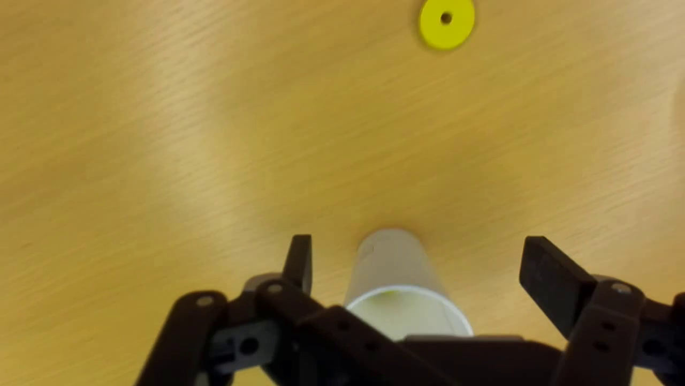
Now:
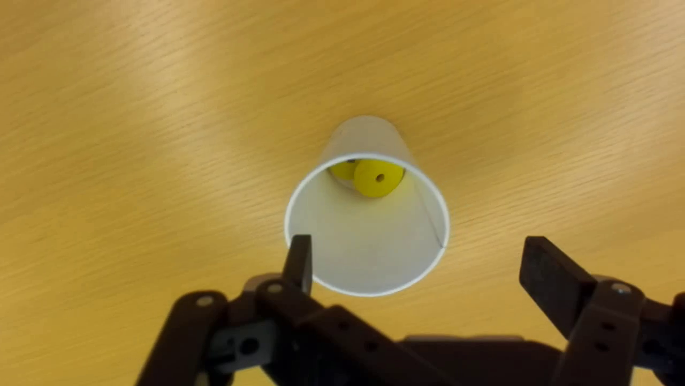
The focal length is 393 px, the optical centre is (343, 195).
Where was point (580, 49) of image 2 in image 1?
[585, 171]
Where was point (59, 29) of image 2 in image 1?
[138, 158]
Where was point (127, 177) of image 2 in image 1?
[181, 279]
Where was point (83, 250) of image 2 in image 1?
[132, 344]
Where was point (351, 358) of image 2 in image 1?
on the gripper
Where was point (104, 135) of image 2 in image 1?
[165, 243]
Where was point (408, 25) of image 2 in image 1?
[434, 153]
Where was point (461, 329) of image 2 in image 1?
out of view
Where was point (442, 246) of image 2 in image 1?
hidden
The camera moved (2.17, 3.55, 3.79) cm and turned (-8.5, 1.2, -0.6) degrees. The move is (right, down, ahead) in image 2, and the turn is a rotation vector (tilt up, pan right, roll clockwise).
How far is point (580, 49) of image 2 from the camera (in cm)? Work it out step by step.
In image 1: (585, 171)
Lens distortion: small
Corrected for the turn = (585, 171) rotated by (8.5, -1.2, 0.6) degrees = (579, 115)
Disparity in y = 115 - 49 = 66 px
Pixels from centre = 115 - 195 = -80 px
Depth = (focal length * move down - pixels from centre * move ahead) / disparity = (393 * 3.55 - (-80) * 3.79) / 66 = (1395.15 - (-303.2)) / 66 = 1698.35 / 66 = 25.7 cm
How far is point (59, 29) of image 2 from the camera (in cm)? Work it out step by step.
In image 1: (138, 158)
Lens distortion: small
Corrected for the turn = (138, 158) rotated by (8.5, -1.2, 0.6) degrees = (123, 95)
Disparity in y = 95 - 29 = 66 px
Pixels from centre = 95 - 195 = -100 px
Depth = (focal length * move down - pixels from centre * move ahead) / disparity = (393 * 3.55 - (-100) * 3.79) / 66 = (1395.15 - (-379)) / 66 = 1774.15 / 66 = 26.9 cm
